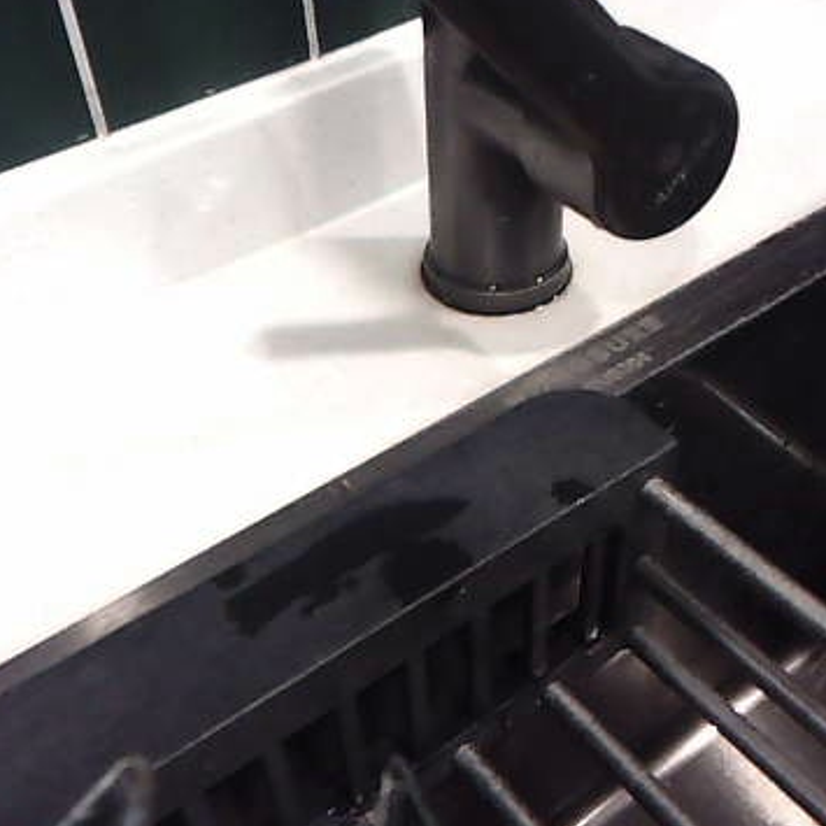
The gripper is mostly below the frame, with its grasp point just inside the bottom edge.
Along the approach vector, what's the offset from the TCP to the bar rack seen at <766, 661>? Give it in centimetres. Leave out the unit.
13.8
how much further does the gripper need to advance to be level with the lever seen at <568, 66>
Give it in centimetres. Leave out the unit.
15.8
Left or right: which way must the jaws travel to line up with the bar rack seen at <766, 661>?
right
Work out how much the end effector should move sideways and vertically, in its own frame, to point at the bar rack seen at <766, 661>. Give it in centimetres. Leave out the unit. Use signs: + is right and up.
[10.9, -11.3]
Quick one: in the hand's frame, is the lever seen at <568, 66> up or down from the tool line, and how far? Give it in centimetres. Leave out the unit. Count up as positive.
3.1
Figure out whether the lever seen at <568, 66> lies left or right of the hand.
right
